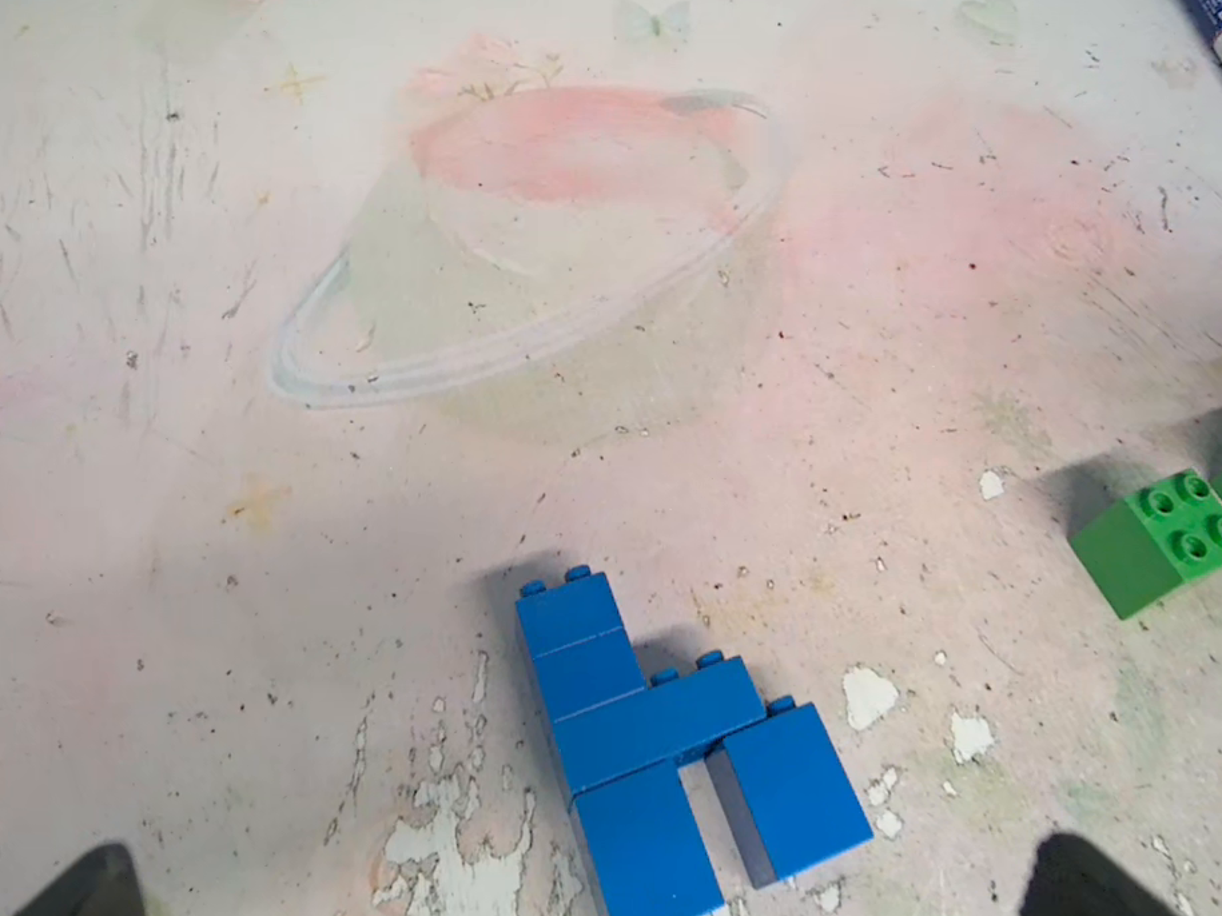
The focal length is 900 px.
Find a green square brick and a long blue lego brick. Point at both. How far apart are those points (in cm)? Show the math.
Green square brick: pixel (1167, 537), depth: about 30.4 cm
Long blue lego brick: pixel (633, 815), depth: about 26.1 cm
Offset in the image plane: about 19.5 cm
Depth offset = 30.4 - 26.1 = 4.3 cm
Distance = sqrt(offset in the image plane^2 + depth offset^2) = sqrt(19.5^2 + 4.3^2) = 20.0 cm
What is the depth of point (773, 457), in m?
0.354
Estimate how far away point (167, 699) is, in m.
0.298
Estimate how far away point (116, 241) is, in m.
0.394
